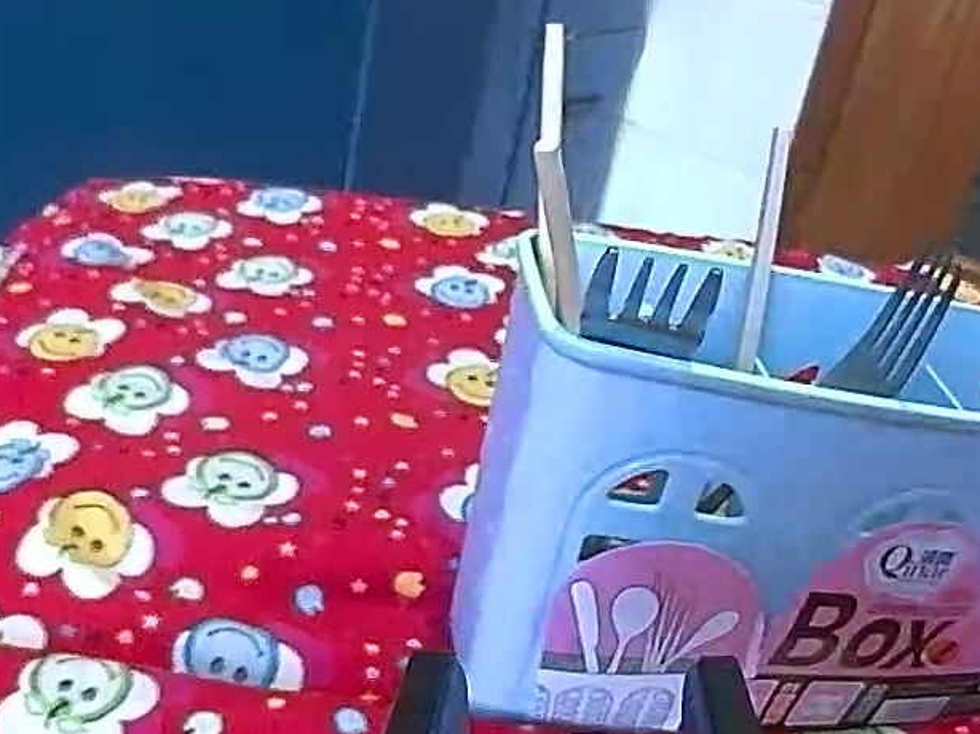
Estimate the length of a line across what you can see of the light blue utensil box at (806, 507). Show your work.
True span: about 12.2 cm
Opposite edges: (771, 721), (844, 277)
Span in the image = sqrt((844 - 771)^2 + (721 - 277)^2) = 450 px
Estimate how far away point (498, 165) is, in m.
1.280
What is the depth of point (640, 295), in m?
0.250
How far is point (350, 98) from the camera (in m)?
0.910
